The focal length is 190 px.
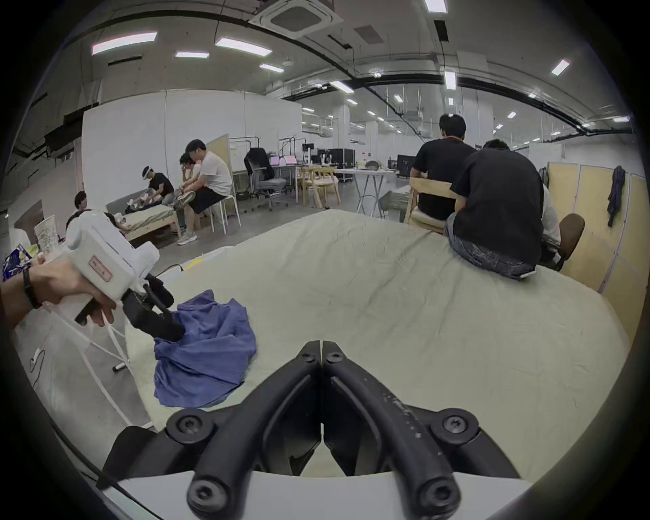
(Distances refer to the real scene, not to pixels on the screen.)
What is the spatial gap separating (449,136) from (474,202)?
30.79 inches

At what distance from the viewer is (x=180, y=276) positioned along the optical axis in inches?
20.26

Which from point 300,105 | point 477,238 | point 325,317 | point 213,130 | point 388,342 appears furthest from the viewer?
point 300,105

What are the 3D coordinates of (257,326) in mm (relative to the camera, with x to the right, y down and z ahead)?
(-141, 136, 369)

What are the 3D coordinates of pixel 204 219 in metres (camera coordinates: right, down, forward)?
(-2.104, -0.717, 2.877)

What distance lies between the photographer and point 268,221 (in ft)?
8.594

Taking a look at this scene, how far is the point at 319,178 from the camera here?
11.129ft

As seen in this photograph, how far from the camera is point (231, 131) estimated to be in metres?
3.790

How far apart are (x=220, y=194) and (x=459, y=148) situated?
7.817ft

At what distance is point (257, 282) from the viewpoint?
19.60 inches

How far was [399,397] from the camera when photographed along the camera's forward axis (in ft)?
0.761

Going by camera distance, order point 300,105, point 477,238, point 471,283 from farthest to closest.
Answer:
point 300,105 → point 477,238 → point 471,283

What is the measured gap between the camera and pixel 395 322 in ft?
1.212

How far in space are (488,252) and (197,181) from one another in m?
2.565

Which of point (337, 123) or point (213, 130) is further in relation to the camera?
point (337, 123)

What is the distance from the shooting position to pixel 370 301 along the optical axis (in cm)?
43.0

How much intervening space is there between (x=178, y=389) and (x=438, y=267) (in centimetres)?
72.2

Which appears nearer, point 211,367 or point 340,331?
point 211,367

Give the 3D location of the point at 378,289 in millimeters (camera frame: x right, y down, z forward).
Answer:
(132, 72, 466)

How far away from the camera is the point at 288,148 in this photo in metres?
4.814

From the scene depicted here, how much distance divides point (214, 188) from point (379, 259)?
2156mm

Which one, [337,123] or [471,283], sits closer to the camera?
[471,283]

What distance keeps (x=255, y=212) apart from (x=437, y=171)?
283.6 cm
